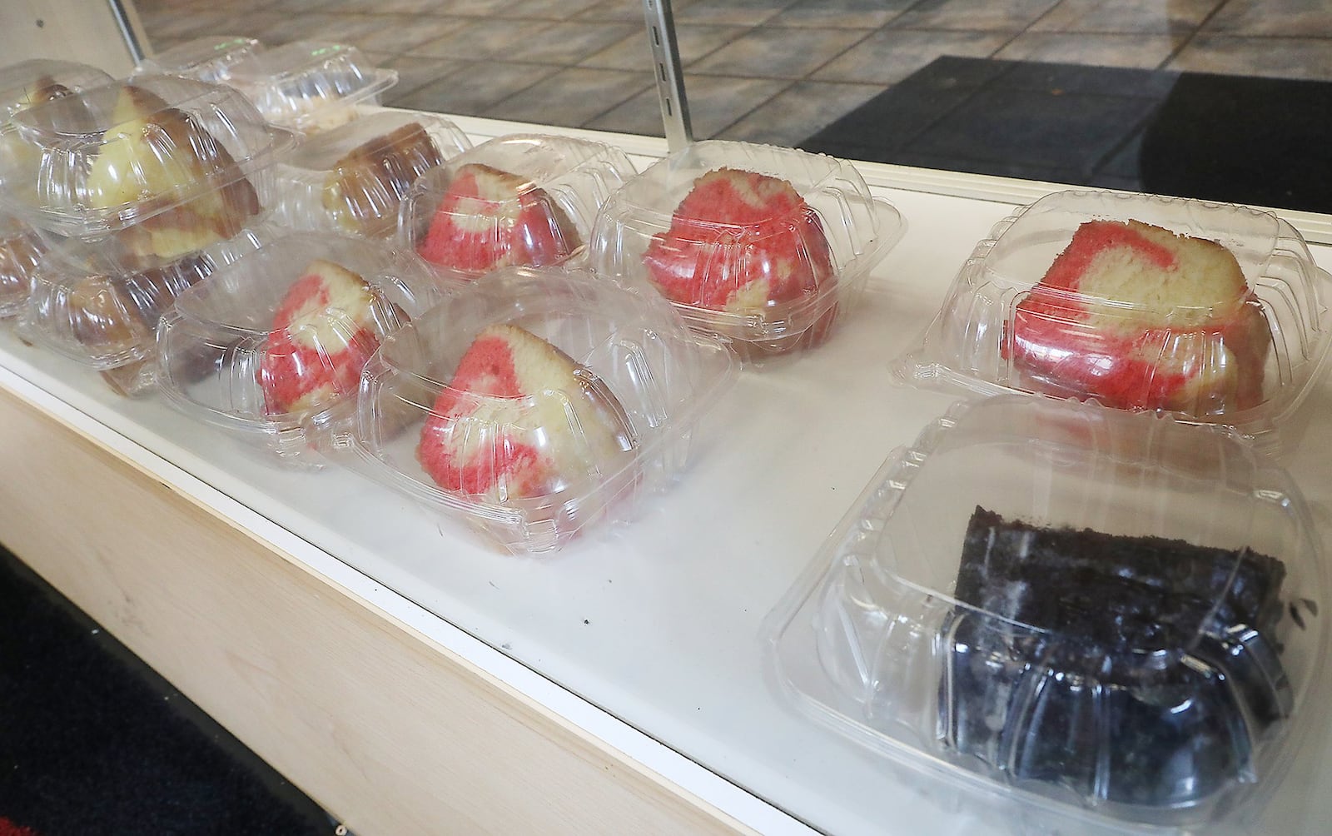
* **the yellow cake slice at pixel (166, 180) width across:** 3.3 in
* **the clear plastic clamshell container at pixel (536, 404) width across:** 6.1 in
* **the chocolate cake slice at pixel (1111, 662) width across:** 4.0 in
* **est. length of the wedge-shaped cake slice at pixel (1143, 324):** 3.6 in
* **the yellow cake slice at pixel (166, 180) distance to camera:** 26.6 in
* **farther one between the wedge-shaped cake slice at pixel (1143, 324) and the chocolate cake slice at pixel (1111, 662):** the wedge-shaped cake slice
